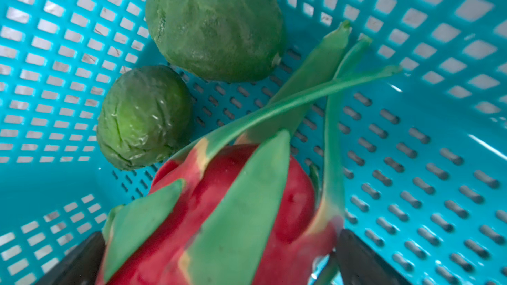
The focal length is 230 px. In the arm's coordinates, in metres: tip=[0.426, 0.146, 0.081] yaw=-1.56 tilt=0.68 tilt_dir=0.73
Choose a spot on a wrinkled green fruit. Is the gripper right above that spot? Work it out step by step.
Wrinkled green fruit: pixel (214, 18)
Going straight down, the gripper lands at: (219, 242)
Error right in the image ~ -0.006 m
Error up in the image ~ 0.090 m
Image right, in the arm's axes = (cos(yaw), sin(yaw)) = (cos(-1.56), sin(-1.56)) = (0.011, -1.000)
Image up, in the arm's axes = (-sin(yaw), cos(yaw)) = (1.000, 0.011)
Move = error right * image right + error up * image up = -0.006 * (0.011, -1.000) + 0.090 * (1.000, 0.011) = (0.090, 0.007) m
Goal = tip + move = (0.426, 0.146) + (0.090, 0.007) = (0.516, 0.153) m
Distance to move = sqrt(0.090**2 + 0.007**2) = 0.090 m
Lined up (within 0.02 m)? 0.090 >= 0.02, so no
